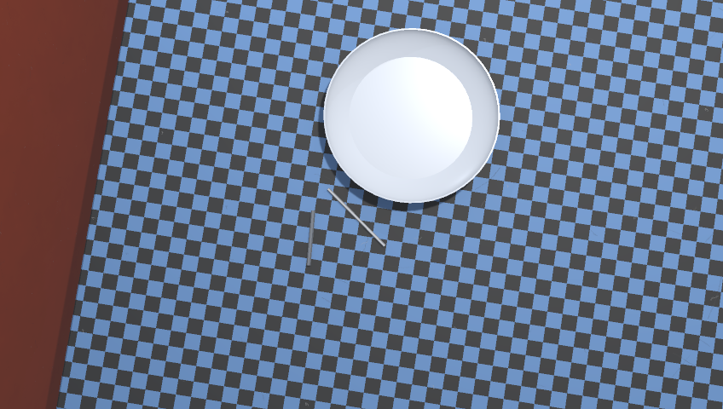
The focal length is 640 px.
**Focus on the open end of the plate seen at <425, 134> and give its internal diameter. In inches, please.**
6.8in

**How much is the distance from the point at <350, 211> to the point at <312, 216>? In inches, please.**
1.5in

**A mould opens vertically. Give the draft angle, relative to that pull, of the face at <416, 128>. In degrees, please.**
90°

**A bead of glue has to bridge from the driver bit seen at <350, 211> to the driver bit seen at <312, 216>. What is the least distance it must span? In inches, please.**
0.9in

